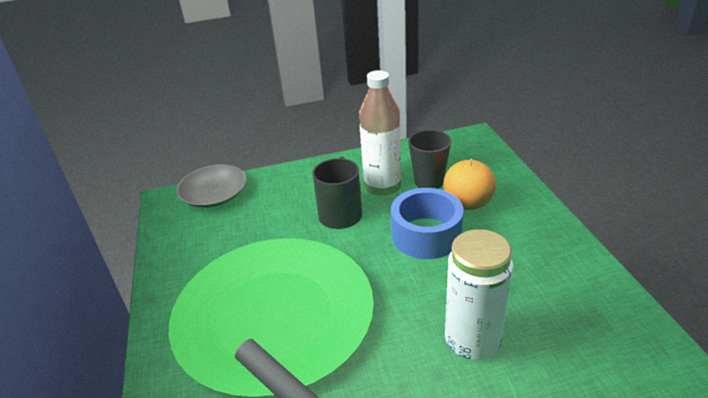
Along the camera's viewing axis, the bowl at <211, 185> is 0.91 meters out.
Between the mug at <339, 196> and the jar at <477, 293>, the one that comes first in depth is the jar.
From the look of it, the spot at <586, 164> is 2.04 meters from the camera.
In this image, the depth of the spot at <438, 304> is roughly 0.68 meters.
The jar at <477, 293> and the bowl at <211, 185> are 0.53 meters apart.
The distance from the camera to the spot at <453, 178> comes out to 0.79 meters.
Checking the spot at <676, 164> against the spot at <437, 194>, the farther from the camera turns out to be the spot at <676, 164>.
